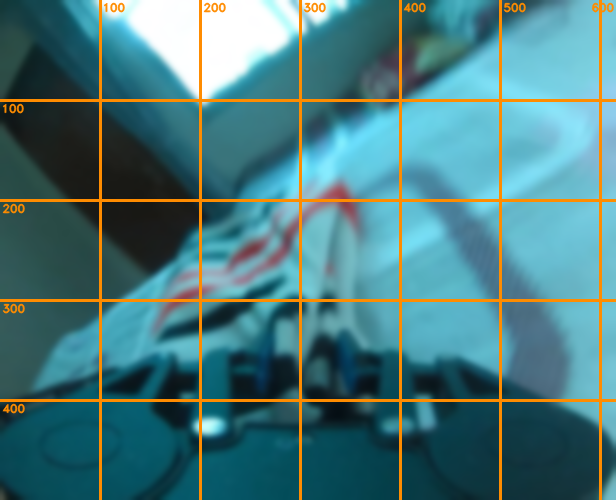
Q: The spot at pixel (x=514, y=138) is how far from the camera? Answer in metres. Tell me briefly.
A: The spot at pixel (x=514, y=138) lies at roughly 0.21 metres from the camera.
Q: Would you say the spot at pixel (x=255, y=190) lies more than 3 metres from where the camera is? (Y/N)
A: N.
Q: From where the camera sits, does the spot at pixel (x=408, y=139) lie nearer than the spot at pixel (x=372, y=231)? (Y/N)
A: N.
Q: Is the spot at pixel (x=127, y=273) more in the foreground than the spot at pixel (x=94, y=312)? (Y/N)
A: N.
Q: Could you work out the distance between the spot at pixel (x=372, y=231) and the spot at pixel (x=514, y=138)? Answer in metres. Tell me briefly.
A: The distance from the spot at pixel (x=372, y=231) to the spot at pixel (x=514, y=138) is 0.15 metres.
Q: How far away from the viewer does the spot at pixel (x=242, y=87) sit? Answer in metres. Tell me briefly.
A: Relative to the camera, the spot at pixel (x=242, y=87) sits at a depth of 1.60 metres.
